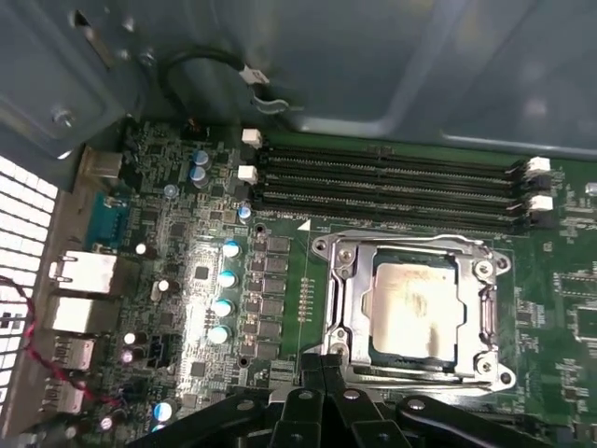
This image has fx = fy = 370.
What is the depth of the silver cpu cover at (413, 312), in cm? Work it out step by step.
True size ~ 8.2 cm
Edge pixels: (326, 308), (495, 316)
Size in the image = sqrt((495 - 326)**2 + (316 - 308)**2) = 169 px
Depth = focal length * true size / size in the image = 370 * 8.2 / 169 = 18.0 cm
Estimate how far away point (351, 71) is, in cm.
16.0
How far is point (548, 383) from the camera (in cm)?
17.7
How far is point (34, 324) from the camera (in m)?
0.148
